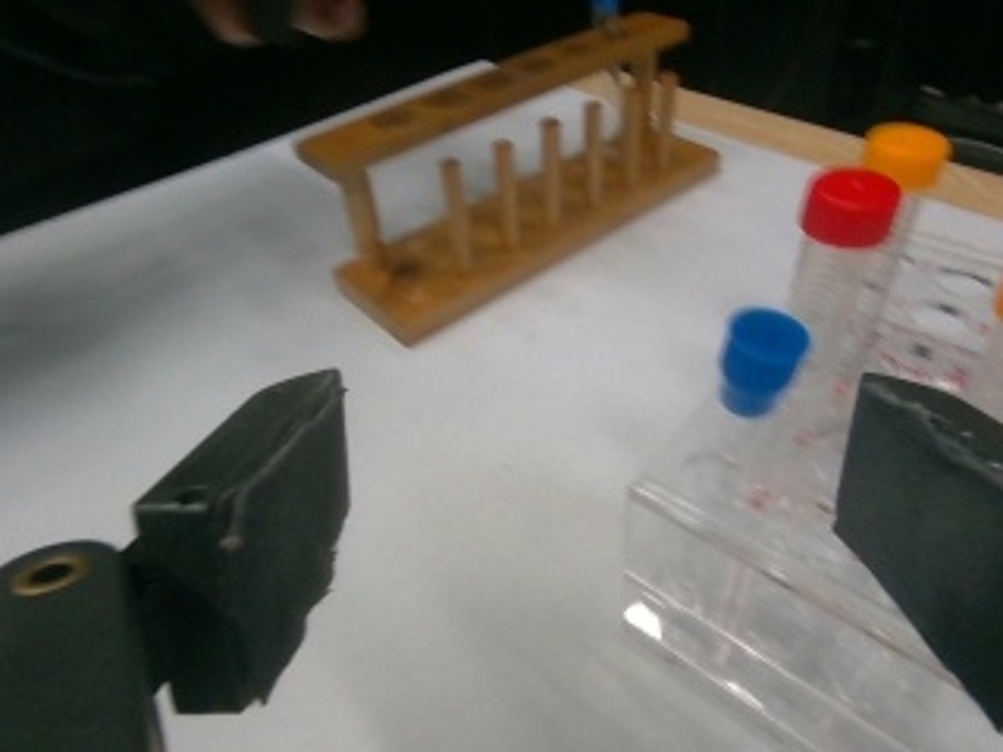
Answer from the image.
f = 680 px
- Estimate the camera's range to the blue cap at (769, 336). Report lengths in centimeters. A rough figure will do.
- 14 cm.
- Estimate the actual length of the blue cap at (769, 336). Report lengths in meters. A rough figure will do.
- It's 0.02 m long.
